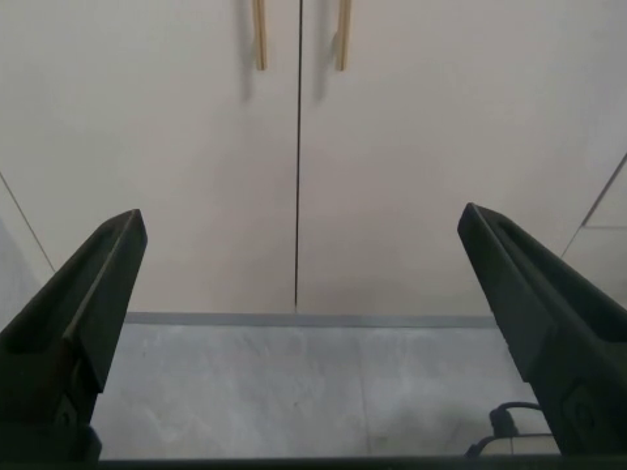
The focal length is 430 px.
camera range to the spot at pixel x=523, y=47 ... 0.441 m
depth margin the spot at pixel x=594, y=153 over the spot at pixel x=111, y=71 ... 0.116 m
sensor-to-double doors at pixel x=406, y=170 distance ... 0.535 m
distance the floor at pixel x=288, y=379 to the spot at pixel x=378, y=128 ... 0.474 m
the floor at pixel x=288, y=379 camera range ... 0.754 m
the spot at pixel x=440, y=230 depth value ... 0.611 m
